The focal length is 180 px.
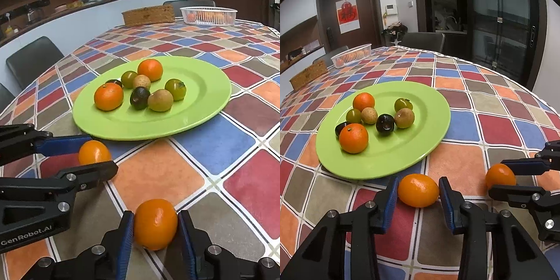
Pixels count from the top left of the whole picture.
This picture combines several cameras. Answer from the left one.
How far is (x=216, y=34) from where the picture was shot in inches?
19.33

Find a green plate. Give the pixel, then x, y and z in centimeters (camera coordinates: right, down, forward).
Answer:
[197, 105], at (6.5, -4.0, 20.0)

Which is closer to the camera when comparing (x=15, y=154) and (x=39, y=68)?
(x=15, y=154)

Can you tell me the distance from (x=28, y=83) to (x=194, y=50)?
0.93 metres

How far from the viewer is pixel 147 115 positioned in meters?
0.22

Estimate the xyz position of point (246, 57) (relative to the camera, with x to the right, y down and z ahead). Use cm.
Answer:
(22.7, -19.3, 32.4)

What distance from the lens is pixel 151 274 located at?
0.332ft

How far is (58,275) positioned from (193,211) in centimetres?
10.6

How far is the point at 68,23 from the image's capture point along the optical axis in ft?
3.96

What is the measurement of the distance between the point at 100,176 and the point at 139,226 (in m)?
0.06

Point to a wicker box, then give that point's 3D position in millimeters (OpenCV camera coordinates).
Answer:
(148, 14), at (28, -635, 760)

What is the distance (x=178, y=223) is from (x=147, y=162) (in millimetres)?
74

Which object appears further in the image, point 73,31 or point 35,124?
point 73,31

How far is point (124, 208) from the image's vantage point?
14.3cm

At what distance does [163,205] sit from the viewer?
0.363ft

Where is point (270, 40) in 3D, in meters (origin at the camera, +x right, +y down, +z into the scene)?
(0.434, -0.370, 0.441)

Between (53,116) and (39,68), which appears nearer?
(53,116)

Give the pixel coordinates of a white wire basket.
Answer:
(207, 15)

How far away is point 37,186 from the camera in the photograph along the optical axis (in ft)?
0.32

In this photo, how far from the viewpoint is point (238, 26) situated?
59.6cm
